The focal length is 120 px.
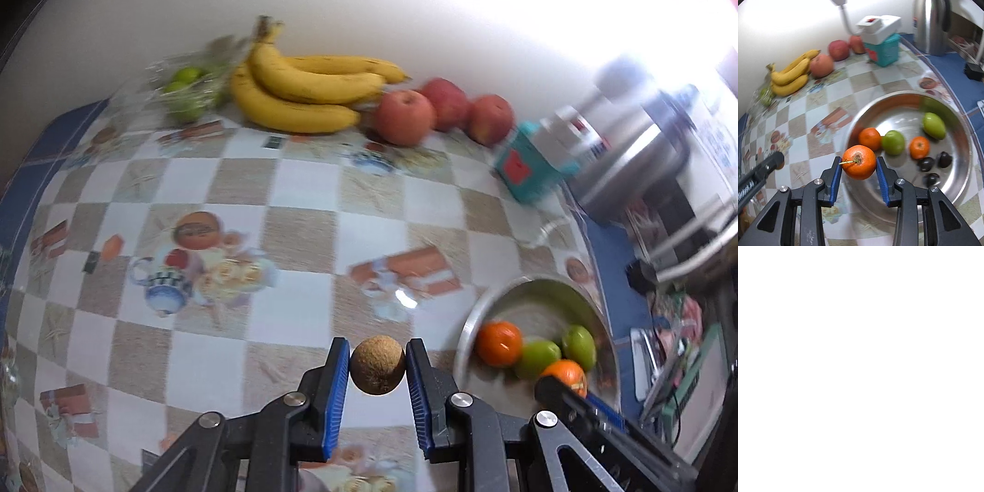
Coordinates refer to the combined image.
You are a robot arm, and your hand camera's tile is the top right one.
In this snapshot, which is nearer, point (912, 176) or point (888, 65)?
point (912, 176)

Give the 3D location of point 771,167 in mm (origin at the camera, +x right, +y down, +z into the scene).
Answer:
(-103, 50, 98)

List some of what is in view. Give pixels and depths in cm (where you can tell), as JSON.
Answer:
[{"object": "stemmed orange tangerine", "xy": [859, 162], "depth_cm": 10.1}, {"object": "round steel bowl", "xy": [958, 170]}]

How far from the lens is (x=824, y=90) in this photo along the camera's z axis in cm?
29.0

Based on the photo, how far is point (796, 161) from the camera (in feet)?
0.748

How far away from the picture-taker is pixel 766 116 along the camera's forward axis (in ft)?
1.069

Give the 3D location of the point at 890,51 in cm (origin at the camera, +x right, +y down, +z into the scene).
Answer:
(7.3, -17.8, 24.4)

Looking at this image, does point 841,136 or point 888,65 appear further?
point 888,65

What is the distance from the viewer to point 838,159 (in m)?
0.107

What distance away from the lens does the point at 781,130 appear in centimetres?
27.6

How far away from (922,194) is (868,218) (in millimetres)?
147

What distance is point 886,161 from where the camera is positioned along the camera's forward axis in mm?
188

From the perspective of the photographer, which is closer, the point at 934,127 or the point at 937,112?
the point at 934,127

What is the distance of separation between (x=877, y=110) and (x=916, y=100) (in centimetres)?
7.7

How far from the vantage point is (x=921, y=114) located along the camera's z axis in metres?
0.203

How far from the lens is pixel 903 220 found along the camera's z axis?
4.0 cm

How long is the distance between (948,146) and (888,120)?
12.9 cm

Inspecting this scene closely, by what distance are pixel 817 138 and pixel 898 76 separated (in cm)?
23.7
